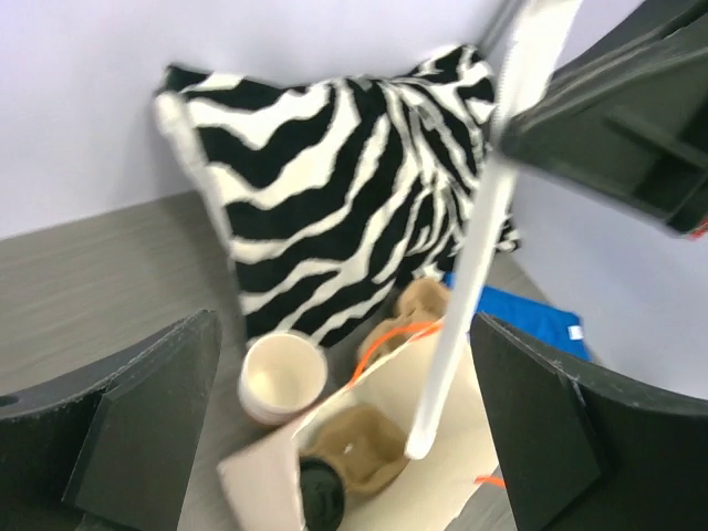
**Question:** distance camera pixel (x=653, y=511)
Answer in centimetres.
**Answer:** 6.5

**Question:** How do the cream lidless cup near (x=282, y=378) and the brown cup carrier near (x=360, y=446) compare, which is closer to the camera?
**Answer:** cream lidless cup

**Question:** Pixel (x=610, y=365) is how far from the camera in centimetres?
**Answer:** 88.2

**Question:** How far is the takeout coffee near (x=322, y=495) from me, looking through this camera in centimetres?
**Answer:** 43.0

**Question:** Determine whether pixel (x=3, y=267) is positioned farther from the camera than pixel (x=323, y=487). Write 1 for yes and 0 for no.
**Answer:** 1

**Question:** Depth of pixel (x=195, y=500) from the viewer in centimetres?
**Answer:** 49.1

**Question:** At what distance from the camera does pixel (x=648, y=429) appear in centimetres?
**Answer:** 6.2

